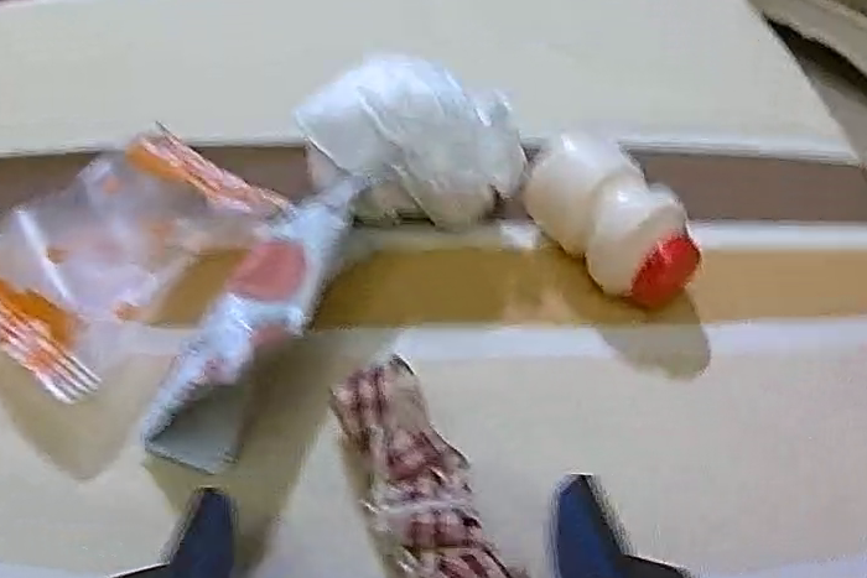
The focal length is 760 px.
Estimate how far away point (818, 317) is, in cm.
16.1
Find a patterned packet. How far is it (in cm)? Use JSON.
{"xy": [76, 264], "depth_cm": 15.1}
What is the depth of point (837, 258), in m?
0.174
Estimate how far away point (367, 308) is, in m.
0.165
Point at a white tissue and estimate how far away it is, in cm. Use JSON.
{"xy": [441, 152], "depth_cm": 15.9}
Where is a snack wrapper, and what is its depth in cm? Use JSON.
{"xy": [269, 297], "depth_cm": 14.4}
